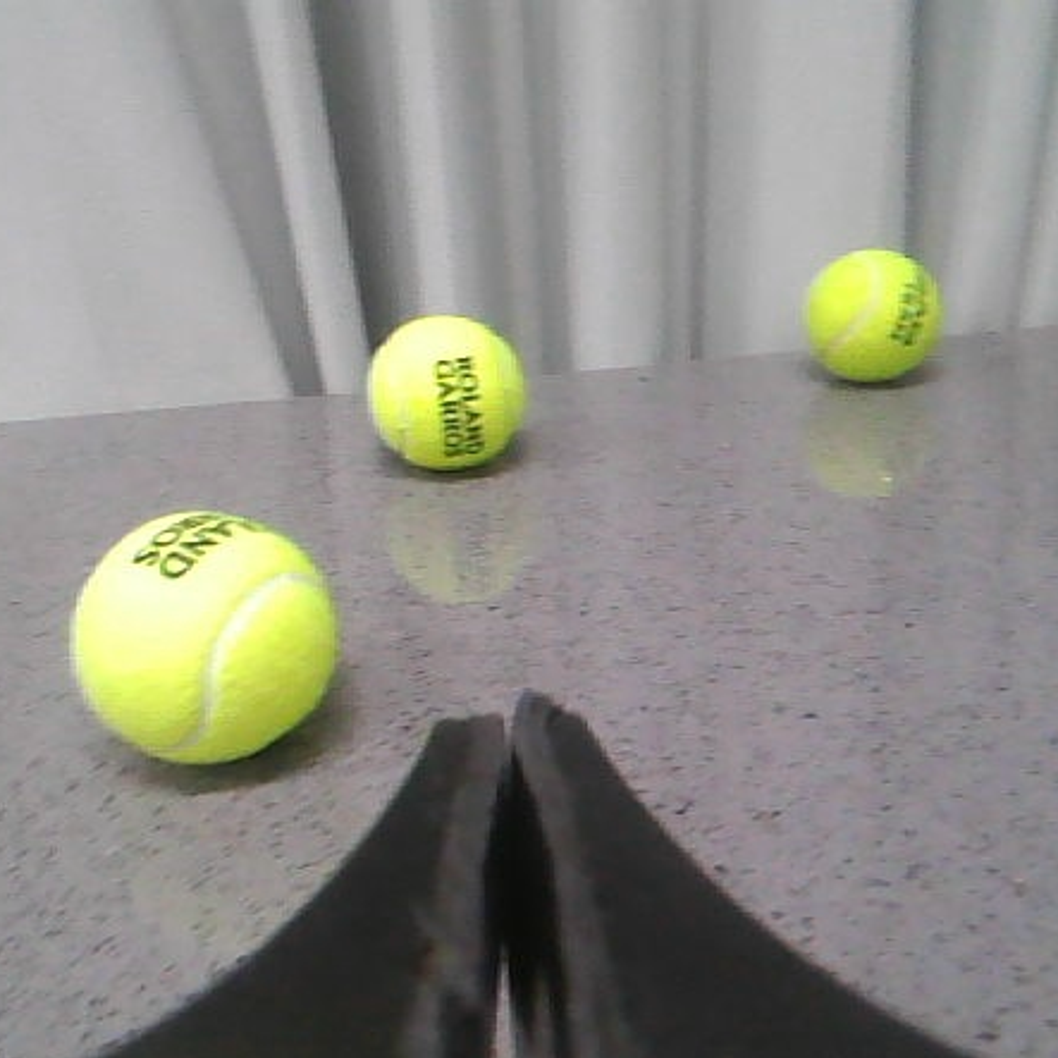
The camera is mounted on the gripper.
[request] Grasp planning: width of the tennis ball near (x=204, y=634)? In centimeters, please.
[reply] 6.7 centimeters
